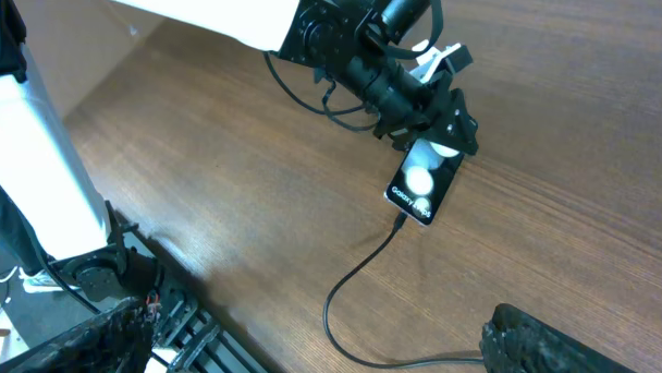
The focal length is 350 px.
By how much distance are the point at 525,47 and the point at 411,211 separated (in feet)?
1.021

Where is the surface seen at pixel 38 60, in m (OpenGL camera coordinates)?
(-0.627, 0.270, -0.736)

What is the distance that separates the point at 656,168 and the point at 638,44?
0.193m

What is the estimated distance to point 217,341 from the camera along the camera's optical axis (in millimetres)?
417

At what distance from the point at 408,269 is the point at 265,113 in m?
0.362

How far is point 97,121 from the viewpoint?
754mm

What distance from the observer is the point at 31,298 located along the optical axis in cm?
53.5

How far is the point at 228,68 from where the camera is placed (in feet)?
2.328

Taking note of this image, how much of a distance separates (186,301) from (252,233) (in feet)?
0.396

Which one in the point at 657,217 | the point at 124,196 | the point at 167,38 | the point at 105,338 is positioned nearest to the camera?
the point at 105,338

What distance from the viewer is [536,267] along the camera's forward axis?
377 mm

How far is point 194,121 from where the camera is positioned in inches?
25.92

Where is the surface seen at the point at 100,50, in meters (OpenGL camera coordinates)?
(-0.543, 0.320, -0.815)

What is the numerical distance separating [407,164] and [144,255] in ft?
1.226

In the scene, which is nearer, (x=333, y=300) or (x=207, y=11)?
(x=207, y=11)

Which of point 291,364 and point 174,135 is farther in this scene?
point 174,135

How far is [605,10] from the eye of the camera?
1.692 ft

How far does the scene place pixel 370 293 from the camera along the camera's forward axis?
0.412 meters

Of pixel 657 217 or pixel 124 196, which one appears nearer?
pixel 657 217

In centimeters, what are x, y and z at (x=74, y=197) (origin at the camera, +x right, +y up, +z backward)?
(-22.7, -1.0, -30.4)

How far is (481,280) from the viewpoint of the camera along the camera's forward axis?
0.386 m

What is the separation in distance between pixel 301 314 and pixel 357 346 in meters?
0.077

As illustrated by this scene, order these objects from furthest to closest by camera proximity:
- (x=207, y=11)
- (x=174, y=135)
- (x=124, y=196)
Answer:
(x=174, y=135) → (x=124, y=196) → (x=207, y=11)
